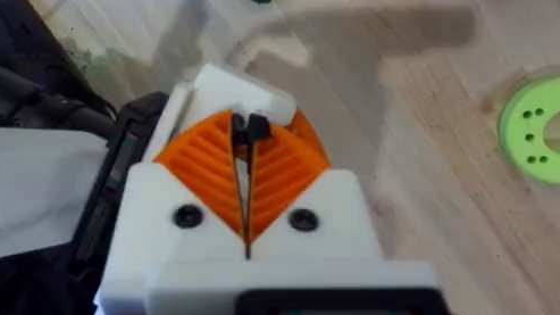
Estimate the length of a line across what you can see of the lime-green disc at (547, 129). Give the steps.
Actual span ≈ 8.3 cm
Opposite edges: (547, 79), (547, 181)
Apparent span = 181 - 79 = 102 px
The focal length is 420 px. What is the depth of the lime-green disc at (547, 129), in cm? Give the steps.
Distance = focal length × actual span / apparent span = 420 × 8.3 / 102 = 34.2 cm
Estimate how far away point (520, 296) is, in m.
0.378
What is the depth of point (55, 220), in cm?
19.8
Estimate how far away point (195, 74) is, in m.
0.395
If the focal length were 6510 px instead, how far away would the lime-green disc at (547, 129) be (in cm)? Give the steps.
Distance = focal length × actual span / apparent span = 6510 × 8.3 / 102 = 529.7 cm
